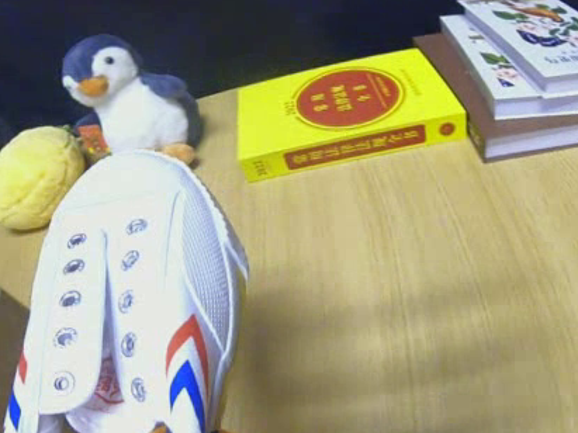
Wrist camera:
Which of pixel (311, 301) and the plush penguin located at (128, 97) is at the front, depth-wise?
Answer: Pixel (311, 301) is in front.
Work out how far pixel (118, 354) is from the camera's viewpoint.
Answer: The depth is 136 mm.
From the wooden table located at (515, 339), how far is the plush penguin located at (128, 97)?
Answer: About 506 mm apart.
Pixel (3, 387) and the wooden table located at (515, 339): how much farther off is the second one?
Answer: 60 mm farther.
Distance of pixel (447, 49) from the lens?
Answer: 565 mm from the camera.
